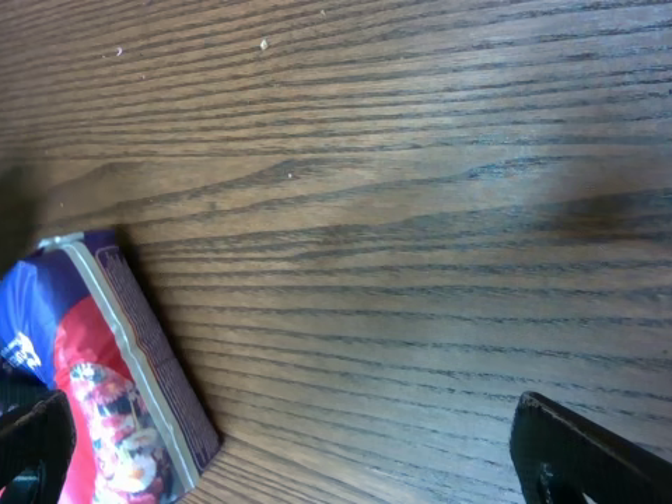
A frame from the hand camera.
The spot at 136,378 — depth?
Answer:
18.1 cm
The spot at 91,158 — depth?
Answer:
21.1 cm
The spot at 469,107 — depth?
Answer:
13.7 cm
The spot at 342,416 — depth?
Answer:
17.9 cm
